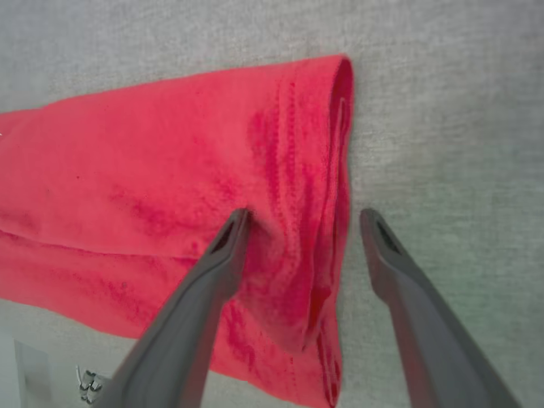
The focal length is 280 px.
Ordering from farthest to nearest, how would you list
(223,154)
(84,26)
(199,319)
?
(84,26)
(223,154)
(199,319)

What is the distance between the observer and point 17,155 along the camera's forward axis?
173mm

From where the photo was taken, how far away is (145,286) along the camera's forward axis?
0.15 m

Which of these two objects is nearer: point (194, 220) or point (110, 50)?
point (194, 220)

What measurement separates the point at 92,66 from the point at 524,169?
20.6cm

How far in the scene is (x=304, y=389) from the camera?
11.9 centimetres

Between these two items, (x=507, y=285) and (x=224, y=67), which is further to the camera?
(x=224, y=67)

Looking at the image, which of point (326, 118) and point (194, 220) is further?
point (194, 220)

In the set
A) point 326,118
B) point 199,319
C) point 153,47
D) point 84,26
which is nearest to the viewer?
point 199,319

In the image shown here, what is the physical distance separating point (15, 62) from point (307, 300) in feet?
0.81

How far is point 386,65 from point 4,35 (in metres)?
0.26

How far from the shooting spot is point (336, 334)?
115mm

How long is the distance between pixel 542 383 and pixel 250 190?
0.421ft

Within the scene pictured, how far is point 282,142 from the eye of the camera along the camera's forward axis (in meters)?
0.10

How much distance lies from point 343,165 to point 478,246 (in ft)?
0.18

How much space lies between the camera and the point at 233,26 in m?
0.12

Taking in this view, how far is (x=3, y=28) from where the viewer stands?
203mm

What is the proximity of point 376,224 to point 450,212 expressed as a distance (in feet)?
0.09

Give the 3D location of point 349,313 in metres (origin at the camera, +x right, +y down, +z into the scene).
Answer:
(0.032, 0.046, 0.113)

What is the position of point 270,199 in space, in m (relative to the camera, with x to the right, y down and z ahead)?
(-0.001, -0.002, 0.104)

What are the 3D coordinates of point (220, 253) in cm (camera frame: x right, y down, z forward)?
(-1.6, 1.5, 8.7)

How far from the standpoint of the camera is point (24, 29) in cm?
18.9

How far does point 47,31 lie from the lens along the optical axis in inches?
6.95
